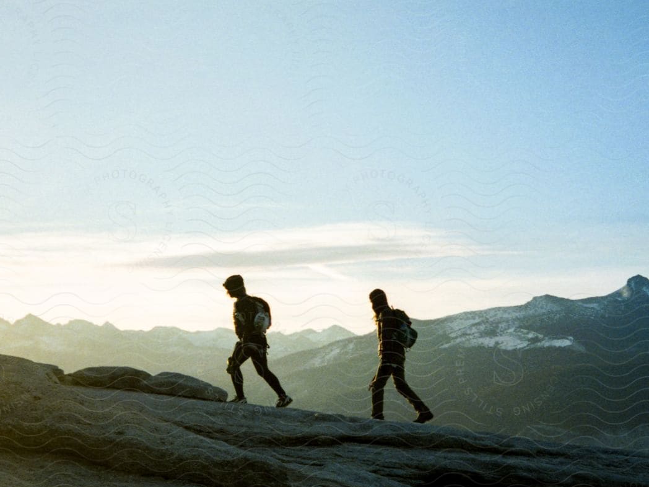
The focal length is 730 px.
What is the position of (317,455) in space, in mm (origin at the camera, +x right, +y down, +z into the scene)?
(-144, 4313, 14538)

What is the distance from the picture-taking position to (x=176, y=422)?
49.3 ft

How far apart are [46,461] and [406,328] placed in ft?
33.3

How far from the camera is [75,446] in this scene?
12.5 m

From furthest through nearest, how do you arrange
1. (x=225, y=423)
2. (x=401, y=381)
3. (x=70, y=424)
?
1. (x=401, y=381)
2. (x=225, y=423)
3. (x=70, y=424)

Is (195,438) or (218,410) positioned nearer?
(195,438)

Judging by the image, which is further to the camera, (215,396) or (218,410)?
(215,396)

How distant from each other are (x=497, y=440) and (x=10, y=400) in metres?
10.7

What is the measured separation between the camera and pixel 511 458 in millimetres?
16006

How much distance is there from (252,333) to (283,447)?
4.53m

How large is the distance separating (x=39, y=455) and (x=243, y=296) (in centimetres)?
792

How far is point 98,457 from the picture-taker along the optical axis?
1240 cm

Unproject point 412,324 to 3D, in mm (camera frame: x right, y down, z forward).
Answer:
(2413, 2267, 20021)

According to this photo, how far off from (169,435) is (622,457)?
10.8 metres

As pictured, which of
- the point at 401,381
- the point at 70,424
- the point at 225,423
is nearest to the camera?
the point at 70,424

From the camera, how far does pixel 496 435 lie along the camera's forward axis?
682 inches

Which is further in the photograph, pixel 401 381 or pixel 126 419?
pixel 401 381

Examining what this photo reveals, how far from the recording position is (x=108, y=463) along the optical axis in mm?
12354

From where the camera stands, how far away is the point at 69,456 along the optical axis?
12.4m

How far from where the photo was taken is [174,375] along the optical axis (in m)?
19.6

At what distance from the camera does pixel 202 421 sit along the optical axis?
15407 mm

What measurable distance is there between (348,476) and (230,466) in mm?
2273

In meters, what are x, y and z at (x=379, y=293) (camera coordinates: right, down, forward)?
(1.46, 1.36, 19.24)
